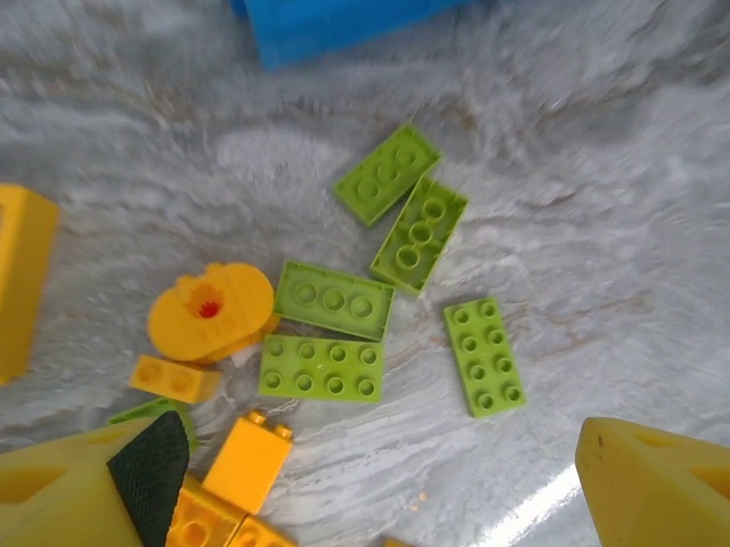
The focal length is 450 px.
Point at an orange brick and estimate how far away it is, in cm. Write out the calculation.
Pixel: (249, 459)
Edges: (228, 500), (269, 427)
Size in the image = sqrt((269 - 228)^2 + (500 - 427)^2) = 84 px
Real size ≈ 4.0 cm
Distance = focal length * real size / size in the image = 450 * 4.0 / 84 = 21.4 cm
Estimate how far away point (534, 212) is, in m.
0.284
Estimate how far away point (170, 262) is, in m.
0.258
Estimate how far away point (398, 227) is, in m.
0.255
